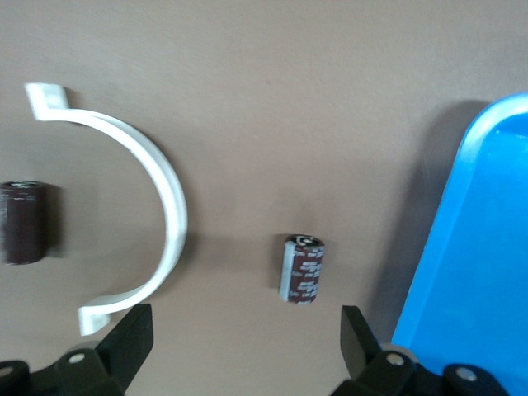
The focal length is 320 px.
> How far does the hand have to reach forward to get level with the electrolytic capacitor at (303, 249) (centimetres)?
6.7 centimetres ahead.
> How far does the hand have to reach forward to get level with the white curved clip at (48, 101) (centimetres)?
7.2 centimetres ahead.
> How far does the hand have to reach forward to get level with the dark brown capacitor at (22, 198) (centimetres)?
8.0 centimetres ahead.
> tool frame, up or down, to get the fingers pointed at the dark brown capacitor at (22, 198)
Shift up.
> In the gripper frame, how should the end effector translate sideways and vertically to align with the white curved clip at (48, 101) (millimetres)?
Shift 145 millimetres to the left and 128 millimetres up.
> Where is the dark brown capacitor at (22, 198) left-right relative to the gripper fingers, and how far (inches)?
That's 6.9 inches to the left.
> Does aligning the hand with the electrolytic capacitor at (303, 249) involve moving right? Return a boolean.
True
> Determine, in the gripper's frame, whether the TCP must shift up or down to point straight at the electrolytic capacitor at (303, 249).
The gripper should go up.
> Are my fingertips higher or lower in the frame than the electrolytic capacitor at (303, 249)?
The fingertips are lower in the frame.
